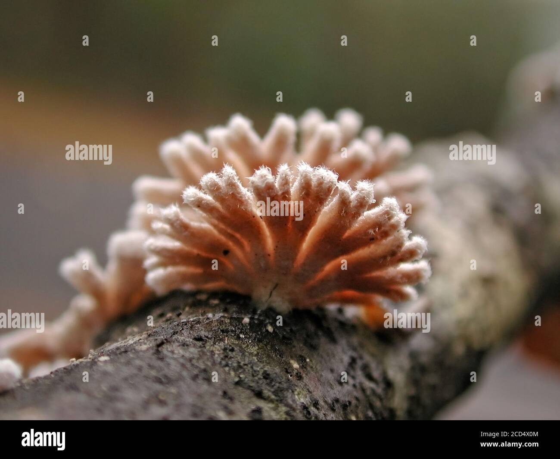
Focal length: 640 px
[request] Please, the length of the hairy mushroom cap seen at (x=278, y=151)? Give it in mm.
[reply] 20 millimeters
